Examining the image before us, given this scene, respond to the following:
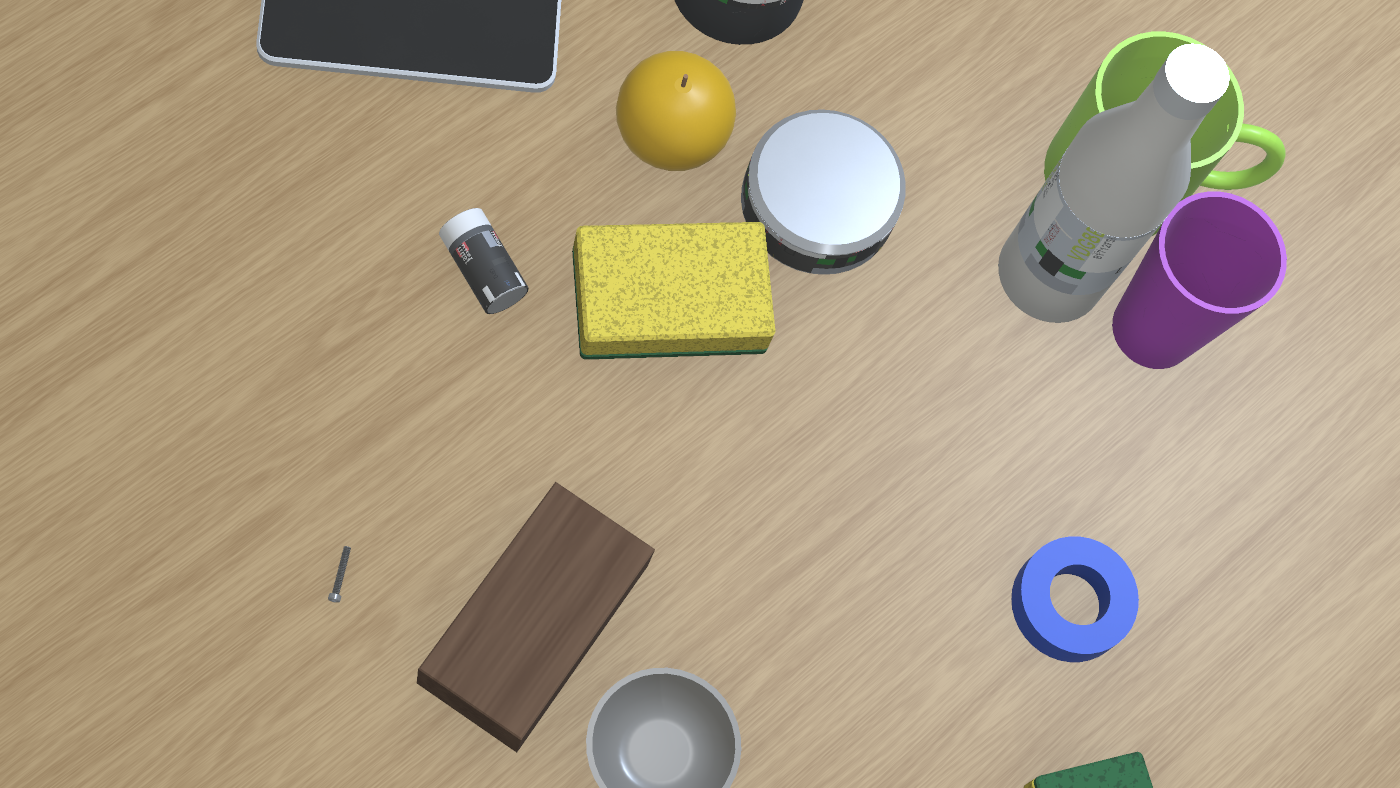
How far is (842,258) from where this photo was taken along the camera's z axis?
1.18 metres

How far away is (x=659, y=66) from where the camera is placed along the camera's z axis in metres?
1.17

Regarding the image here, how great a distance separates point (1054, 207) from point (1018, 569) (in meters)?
0.19

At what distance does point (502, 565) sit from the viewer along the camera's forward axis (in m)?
1.09

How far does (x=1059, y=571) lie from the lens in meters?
1.15

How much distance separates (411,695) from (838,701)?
8.40 inches

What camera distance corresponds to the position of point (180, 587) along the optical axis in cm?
110.1

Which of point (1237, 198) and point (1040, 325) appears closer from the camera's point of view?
point (1237, 198)

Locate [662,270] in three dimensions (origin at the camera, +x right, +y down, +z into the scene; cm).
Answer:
(-1.9, -6.4, 116.3)

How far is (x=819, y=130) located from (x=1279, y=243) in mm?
247

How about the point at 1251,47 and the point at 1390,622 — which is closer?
the point at 1390,622

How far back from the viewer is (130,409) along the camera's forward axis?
1128 millimetres

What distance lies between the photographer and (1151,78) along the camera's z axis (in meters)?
1.22

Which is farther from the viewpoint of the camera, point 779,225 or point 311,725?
point 779,225

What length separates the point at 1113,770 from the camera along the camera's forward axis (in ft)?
3.64

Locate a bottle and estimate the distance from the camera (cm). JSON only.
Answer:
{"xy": [1110, 191], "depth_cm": 107.9}

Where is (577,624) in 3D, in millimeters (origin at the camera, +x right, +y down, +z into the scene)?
(-60, 112, 1088)

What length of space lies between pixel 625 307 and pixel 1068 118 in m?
0.27

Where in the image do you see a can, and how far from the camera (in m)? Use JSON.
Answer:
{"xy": [823, 191], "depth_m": 1.184}
